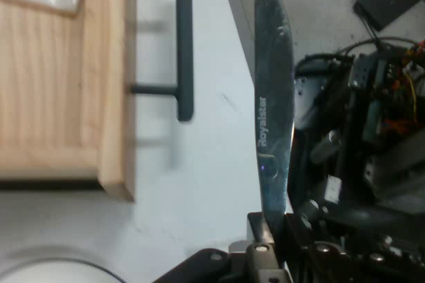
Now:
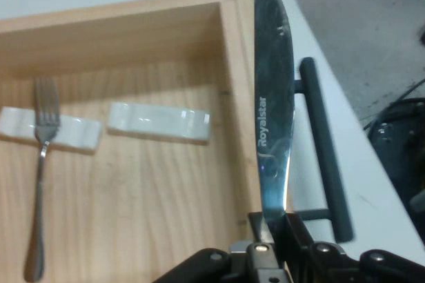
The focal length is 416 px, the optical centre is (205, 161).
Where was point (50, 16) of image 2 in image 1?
out of view
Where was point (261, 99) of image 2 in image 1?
moved
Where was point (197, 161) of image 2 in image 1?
[62, 34]
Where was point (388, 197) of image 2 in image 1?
[249, 98]
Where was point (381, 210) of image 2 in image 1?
[241, 109]
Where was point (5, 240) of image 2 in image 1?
out of view
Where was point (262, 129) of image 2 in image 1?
moved
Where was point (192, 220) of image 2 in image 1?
[45, 91]
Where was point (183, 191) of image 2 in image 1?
[41, 61]
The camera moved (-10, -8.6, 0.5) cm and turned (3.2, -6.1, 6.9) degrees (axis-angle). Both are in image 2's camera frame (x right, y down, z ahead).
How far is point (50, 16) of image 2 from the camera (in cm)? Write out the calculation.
In image 1: out of view, so can't triangulate
Depth by eye: about 38.7 cm
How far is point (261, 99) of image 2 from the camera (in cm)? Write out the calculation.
In image 1: it moved, so can't triangulate
Depth by eye: about 17.2 cm
